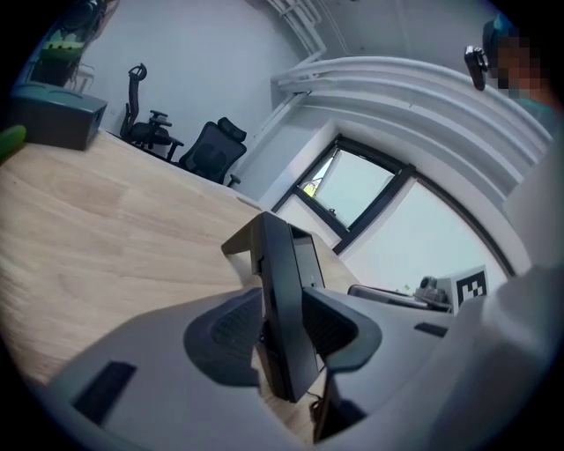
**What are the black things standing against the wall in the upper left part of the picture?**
Office chairs

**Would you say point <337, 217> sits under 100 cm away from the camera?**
No.

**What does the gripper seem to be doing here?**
It seems to be gripping or handling a dark, angular object at the table.

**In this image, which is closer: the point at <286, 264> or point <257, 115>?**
The point at <286, 264> is in front.

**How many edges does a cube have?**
A cube has twelve edges.

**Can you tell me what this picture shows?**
A wide-angle view from a gripper shows its two jaws around a dark, angular object over a light wooden table, in a white room with office chairs and windows.

